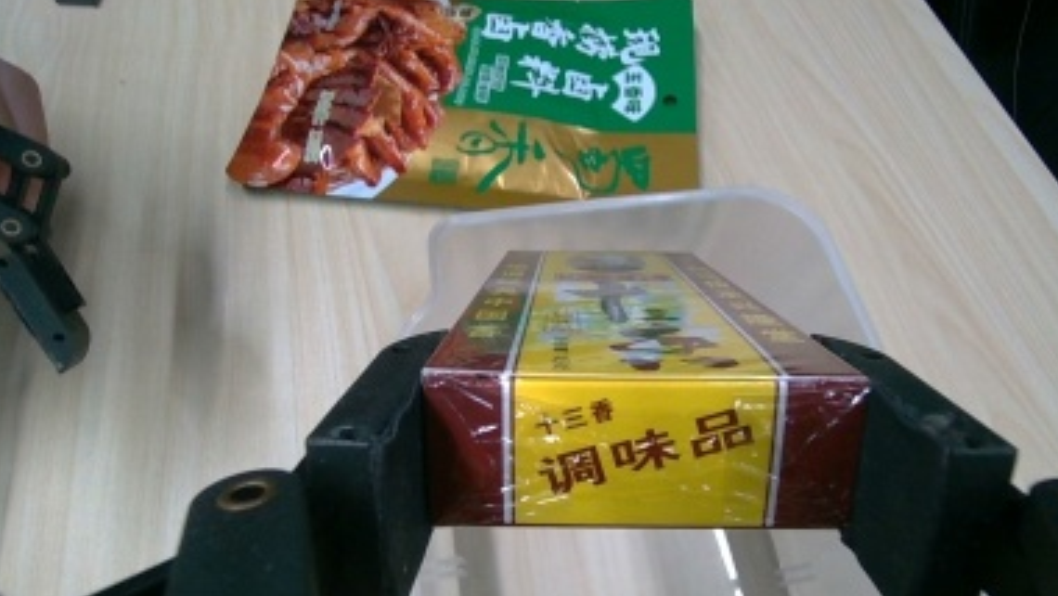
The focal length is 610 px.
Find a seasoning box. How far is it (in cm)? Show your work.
Pixel: (636, 402)
Endpoints: (424, 388), (867, 388)
Apparent size = 867 - 424 = 443 px
True size: about 5.6 cm
Depth = focal length * true size / apparent size = 610 * 5.6 / 443 = 7.7 cm
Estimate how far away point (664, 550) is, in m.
0.234
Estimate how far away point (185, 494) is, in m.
0.230
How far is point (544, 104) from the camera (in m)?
0.320
